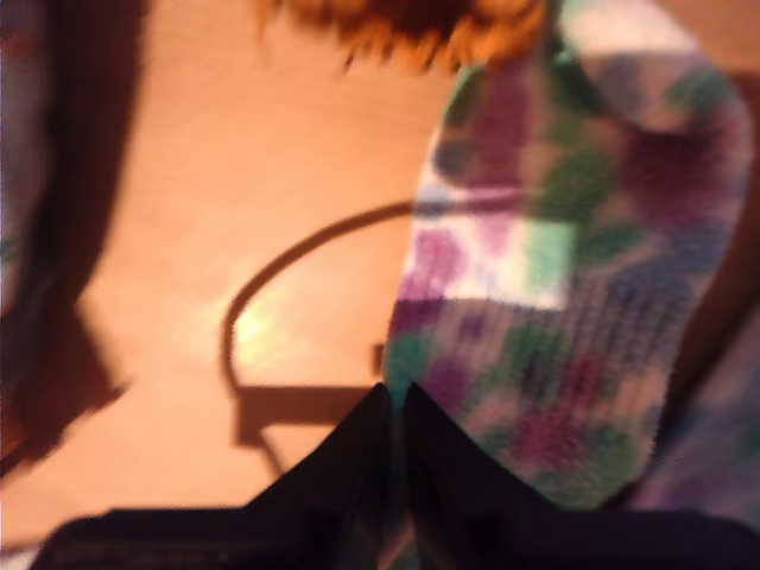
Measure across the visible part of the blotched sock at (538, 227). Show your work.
True size ~ 7.6 cm
Endpoints: (418, 182), (706, 291)
Size in the image = sqrt((706 - 418)**2 + (291 - 182)**2) = 308 px
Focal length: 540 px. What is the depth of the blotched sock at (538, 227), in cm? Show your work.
Depth = focal length * true size / size in the image = 540 * 7.6 / 308 = 13.3 cm
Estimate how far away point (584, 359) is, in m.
0.137
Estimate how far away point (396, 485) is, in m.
0.116
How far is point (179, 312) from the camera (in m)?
0.154
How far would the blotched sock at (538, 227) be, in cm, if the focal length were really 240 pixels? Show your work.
Depth = focal length * true size / size in the image = 240 * 7.6 / 308 = 5.9 cm
